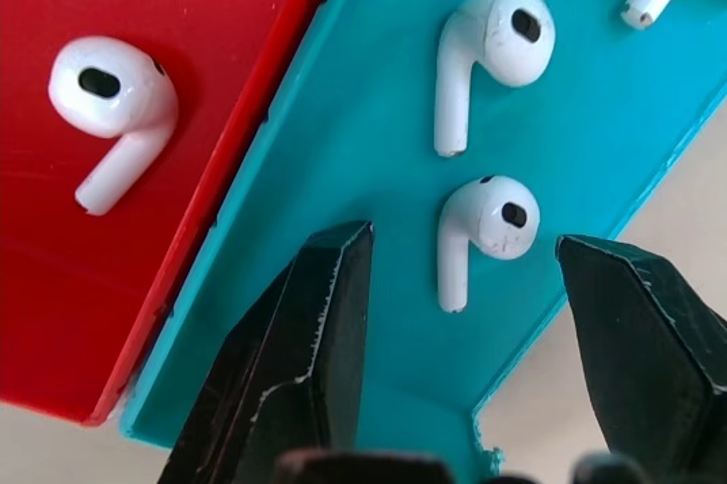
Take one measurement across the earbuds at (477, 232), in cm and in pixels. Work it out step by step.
Actual size ≈ 2.4 cm
Opposite edges: (436, 271), (527, 188)
Size in pixels = √((527 − 436)² + (271 − 188)²) = 123 px
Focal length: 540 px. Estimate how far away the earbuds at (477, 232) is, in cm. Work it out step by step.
Depth = focal length × actual size ÷ size in pixels = 540 × 2.4 ÷ 123 = 10.5 cm
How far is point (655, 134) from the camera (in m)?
0.106
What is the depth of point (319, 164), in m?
0.098
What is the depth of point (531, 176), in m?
0.106
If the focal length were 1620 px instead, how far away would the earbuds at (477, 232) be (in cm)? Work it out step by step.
Depth = focal length × actual size ÷ size in pixels = 1620 × 2.4 ÷ 123 = 31.6 cm
